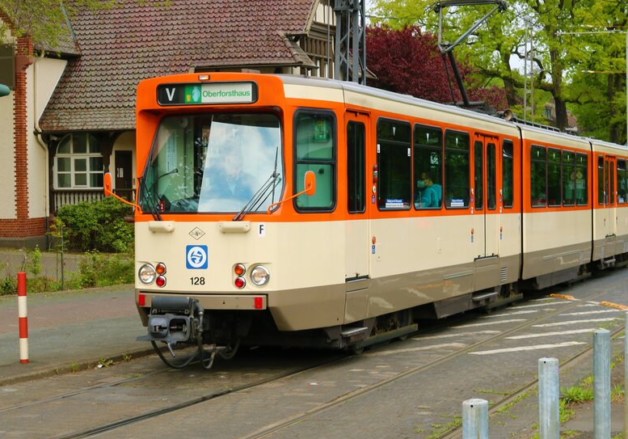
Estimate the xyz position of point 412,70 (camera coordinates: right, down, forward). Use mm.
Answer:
(3664, -5528, 39410)

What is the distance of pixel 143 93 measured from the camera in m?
11.4

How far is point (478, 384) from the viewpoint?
10288mm

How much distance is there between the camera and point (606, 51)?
45.0m

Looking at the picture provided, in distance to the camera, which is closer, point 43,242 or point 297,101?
point 297,101

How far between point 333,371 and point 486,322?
4846mm

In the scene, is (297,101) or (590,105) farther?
(590,105)

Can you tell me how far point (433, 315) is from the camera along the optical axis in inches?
554

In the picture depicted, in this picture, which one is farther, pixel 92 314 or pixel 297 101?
pixel 92 314

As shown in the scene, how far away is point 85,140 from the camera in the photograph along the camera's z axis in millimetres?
33194

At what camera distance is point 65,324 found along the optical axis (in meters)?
15.3

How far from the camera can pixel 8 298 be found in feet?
61.6

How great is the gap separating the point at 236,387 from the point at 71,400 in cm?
154

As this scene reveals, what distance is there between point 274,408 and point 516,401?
210 cm

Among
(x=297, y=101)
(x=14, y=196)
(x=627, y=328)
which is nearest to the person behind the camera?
(x=627, y=328)

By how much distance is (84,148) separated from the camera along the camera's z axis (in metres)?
33.2

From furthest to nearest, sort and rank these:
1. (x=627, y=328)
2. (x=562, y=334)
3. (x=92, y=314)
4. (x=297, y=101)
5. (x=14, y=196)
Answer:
(x=14, y=196) > (x=92, y=314) > (x=562, y=334) > (x=297, y=101) > (x=627, y=328)

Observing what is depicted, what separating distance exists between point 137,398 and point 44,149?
24.3 m

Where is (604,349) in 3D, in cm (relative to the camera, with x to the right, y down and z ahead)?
(174, 78, 636)

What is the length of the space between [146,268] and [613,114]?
40.2 m

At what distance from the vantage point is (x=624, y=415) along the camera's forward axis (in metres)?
7.47

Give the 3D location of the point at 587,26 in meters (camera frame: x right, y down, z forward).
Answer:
(11.27, -7.94, 43.23)

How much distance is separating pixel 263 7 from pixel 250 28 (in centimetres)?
96
